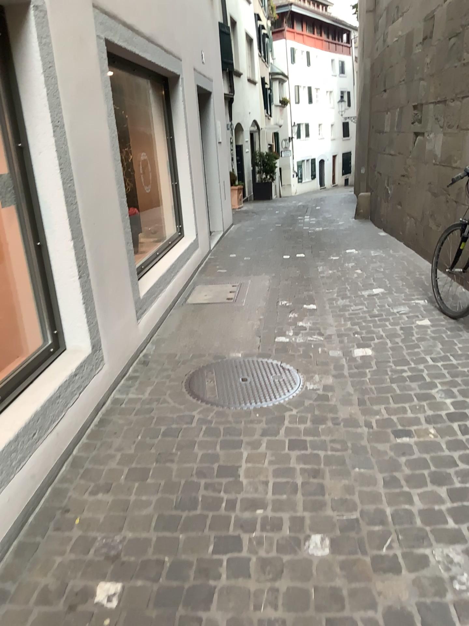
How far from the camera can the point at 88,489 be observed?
7.50 ft

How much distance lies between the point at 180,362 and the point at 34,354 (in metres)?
1.07

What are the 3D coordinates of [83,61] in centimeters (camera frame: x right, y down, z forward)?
(-84, -138, 287)

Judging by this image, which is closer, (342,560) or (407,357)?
(342,560)

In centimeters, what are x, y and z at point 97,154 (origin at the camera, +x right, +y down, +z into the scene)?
(-79, -90, 300)

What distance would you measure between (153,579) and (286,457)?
85 cm

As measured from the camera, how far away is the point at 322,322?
162 inches

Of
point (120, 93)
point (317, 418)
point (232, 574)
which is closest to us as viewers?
point (232, 574)

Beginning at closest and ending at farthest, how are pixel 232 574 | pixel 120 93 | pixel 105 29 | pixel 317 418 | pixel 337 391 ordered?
pixel 232 574, pixel 317 418, pixel 337 391, pixel 105 29, pixel 120 93

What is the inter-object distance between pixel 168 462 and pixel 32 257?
4.14 feet

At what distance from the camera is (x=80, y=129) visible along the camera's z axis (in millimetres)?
2855

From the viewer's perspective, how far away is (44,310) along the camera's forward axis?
2.76 m

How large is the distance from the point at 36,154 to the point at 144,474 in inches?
63.2

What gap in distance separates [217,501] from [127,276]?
5.76 ft

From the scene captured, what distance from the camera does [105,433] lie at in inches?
107

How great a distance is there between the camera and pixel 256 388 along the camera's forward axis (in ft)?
10.2

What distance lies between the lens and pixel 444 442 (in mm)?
2412

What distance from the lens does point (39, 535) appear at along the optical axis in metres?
2.04

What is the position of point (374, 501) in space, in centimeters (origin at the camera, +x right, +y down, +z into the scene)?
(56, 77, 211)

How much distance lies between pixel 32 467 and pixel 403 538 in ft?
4.87

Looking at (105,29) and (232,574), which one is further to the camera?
(105,29)

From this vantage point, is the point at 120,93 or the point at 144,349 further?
the point at 120,93

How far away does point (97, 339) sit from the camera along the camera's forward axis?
117 inches
